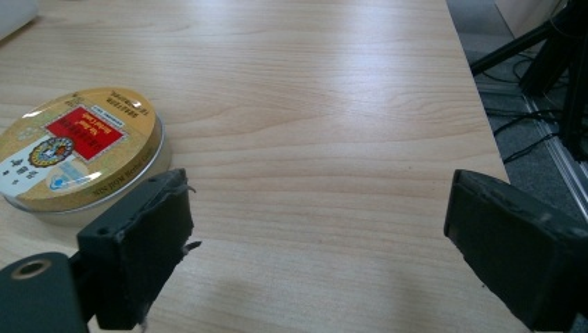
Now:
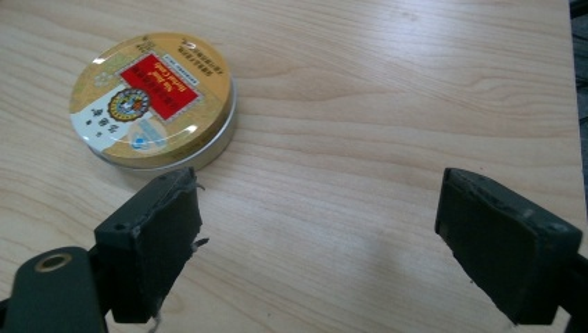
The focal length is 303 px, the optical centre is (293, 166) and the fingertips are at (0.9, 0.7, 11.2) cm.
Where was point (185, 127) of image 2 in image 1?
[107, 163]
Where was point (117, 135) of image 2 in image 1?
[35, 180]
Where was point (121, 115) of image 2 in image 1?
[42, 162]
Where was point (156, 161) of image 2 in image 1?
[75, 200]
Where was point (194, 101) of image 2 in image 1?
[119, 140]
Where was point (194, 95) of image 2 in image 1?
[119, 134]
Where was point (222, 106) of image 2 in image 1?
[146, 140]
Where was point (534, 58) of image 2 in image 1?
[439, 75]
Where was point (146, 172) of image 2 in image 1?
[67, 215]
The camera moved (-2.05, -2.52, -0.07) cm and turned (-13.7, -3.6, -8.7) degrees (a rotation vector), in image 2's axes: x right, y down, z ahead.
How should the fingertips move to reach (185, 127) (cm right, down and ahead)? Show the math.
In image 1: (107, 163)
Lens distortion: small
Without the rotation = (107, 163) rotated by (13.7, 3.6, 8.7) degrees = (133, 63)
Shift in y = 63 - 127 = -64 px
Pixels from centre = 63 - 166 = -103 px
Depth = (focal length * move down - pixels from centre * move ahead) / shift = (303 * (-2.52) - (-103) * (-0.07)) / (-64) = (-763.56 - 7.21) / (-64) = -770.77 / (-64) = 12.0 cm
Right of the camera = (x - centre x) * depth / focal length = (185 - 293) * 12.0 / 303 = -4.3 cm
Down from the camera = (y - centre y) * depth / focal length = (127 - 166) * 12.0 / 303 = -1.5 cm
Offset = (right, down, depth) - fingertips = (-4.3, -1.5, 12.0) - (0.9, 0.7, 11.2) = (-5.2, -2.2, 0.8) cm
Between the fingers? no
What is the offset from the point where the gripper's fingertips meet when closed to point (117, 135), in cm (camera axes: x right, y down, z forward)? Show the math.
In image 1: (35, 180)
Lens distortion: small
Without the rotation = (35, 180) rotated by (13.7, 3.6, 8.7) degrees = (65, 71)
Shift in y = 71 - 135 = -64 px
Pixels from centre = 71 - 166 = -95 px
Depth = (focal length * move down - pixels from centre * move ahead) / shift = (303 * (-2.52) - (-95) * (-0.07)) / (-64) = (-763.56 - 6.65) / (-64) = -770.21 / (-64) = 12.0 cm
Right of the camera = (x - centre x) * depth / focal length = (117 - 293) * 12.0 / 303 = -7.0 cm
Down from the camera = (y - centre y) * depth / focal length = (135 - 166) * 12.0 / 303 = -1.2 cm
Offset = (right, down, depth) - fingertips = (-7.0, -1.2, 12.0) - (0.9, 0.7, 11.2) = (-7.9, -1.9, 0.8) cm
Between the fingers? no
